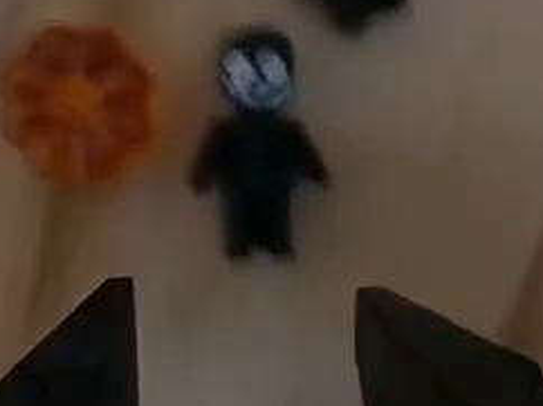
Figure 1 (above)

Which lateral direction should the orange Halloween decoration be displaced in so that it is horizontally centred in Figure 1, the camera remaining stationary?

right

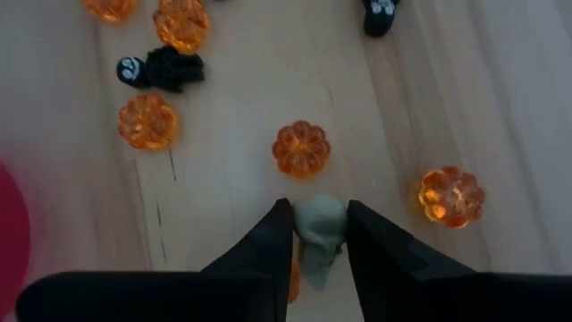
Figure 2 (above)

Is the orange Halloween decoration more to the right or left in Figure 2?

right

